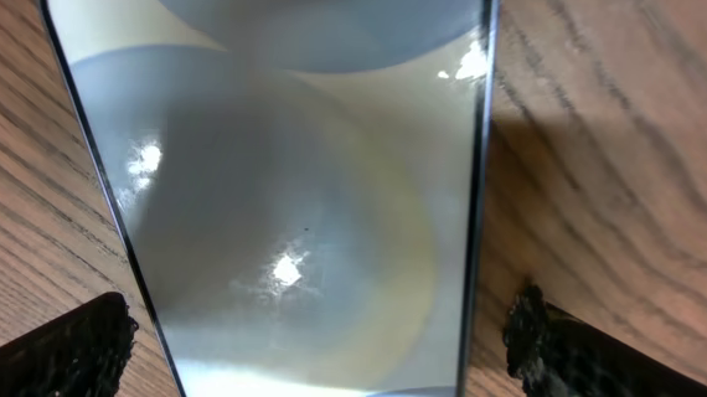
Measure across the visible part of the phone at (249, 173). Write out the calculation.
Physical size: about 7.6 cm
Endpoints: (99, 173), (483, 173)
Size in the image = 483 - 99 = 384 px
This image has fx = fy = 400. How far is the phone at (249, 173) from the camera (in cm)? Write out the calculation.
Depth = focal length * physical size / size in the image = 400 * 7.6 / 384 = 7.9 cm
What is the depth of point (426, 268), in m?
0.086
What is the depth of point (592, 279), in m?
0.093
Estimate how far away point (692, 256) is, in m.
0.088
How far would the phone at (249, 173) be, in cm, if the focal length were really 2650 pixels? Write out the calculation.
Depth = focal length * physical size / size in the image = 2650 * 7.6 / 384 = 52.4 cm
